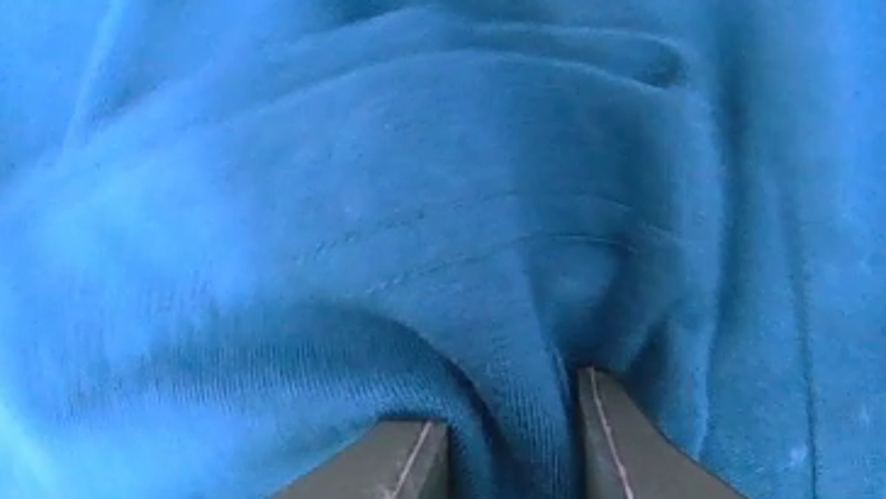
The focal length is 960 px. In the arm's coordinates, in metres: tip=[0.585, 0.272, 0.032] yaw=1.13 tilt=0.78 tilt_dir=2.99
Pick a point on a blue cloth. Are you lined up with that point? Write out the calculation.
Blue cloth: pixel (256, 74)
Going straight down, the gripper lands at: (516, 393)
Gap right in the image ≈ -0.044 m
Gap up in the image ≈ 0.050 m
Image right, in the arm's axes = (cos(yaw), sin(yaw)) = (cos(1.13), sin(1.13)) = (0.427, 0.904)
Image up, in the arm's axes = (-sin(yaw), cos(yaw)) = (-0.904, 0.427)
Move = gap right × image right + gap up × image up = -0.044 × (0.427, 0.904) + 0.050 × (-0.904, 0.427) = (-0.064, -0.018) m
Goal = tip + move = (0.585, 0.272) + (-0.064, -0.018) = (0.521, 0.254) m
Distance to move = √((-0.064)² + (-0.018)²) = 0.066 m
Lined up (within 0.02 m)? 0.066 ≥ 0.02, so no
